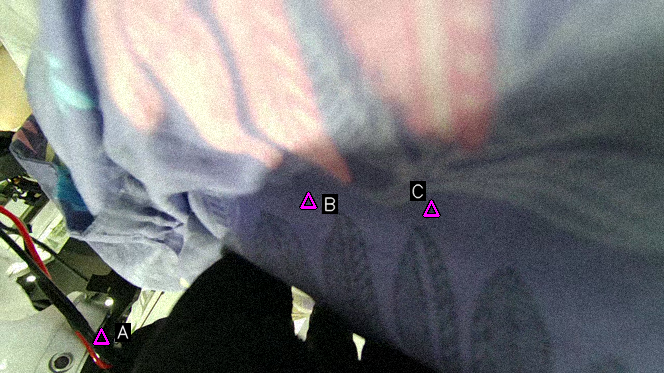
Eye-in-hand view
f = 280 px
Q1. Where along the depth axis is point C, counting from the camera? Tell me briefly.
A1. Depth: 62 mm.

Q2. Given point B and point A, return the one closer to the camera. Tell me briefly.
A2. Closer: point B

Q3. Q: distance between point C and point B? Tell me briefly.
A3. Around 29 mm.

